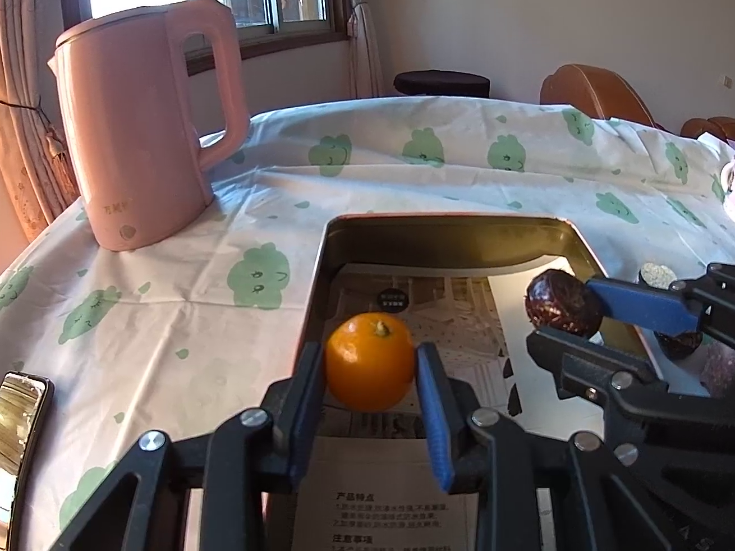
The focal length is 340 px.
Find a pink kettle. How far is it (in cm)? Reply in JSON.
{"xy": [141, 161], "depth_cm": 23.8}
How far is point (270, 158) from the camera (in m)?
0.340
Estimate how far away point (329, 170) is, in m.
0.324
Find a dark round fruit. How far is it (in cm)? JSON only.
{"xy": [558, 301], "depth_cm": 11.7}
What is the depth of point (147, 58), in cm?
19.9
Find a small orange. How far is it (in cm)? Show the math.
Position in the image: (371, 349)
Endpoints: (369, 312), (369, 411)
Apparent size = 411 - 312 = 99 px
Real size ≈ 3.5 cm
Distance from the camera = focal length · real size / apparent size = 340 · 3.5 / 99 = 12.0 cm
